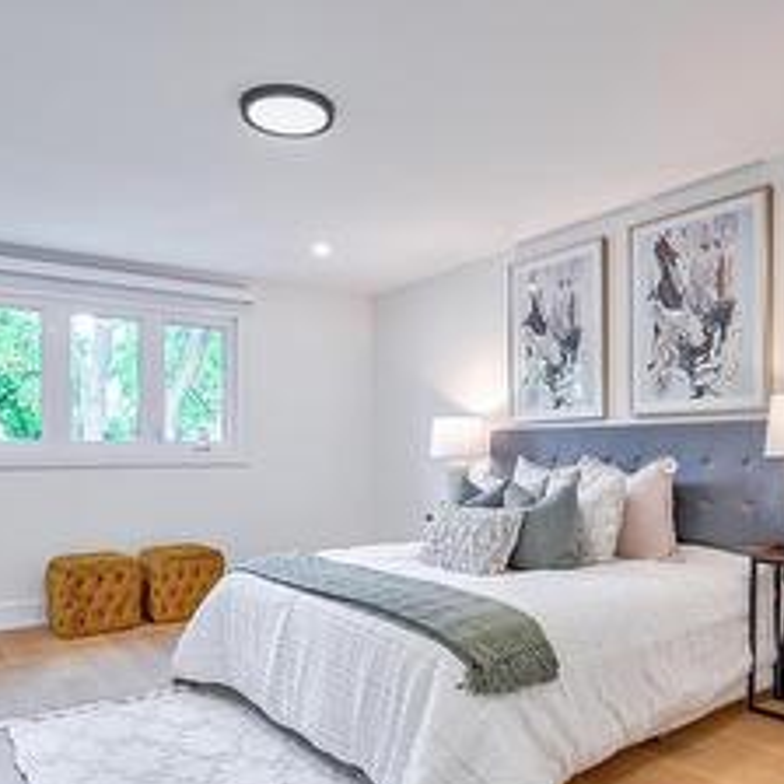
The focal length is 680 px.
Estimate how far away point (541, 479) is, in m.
3.525
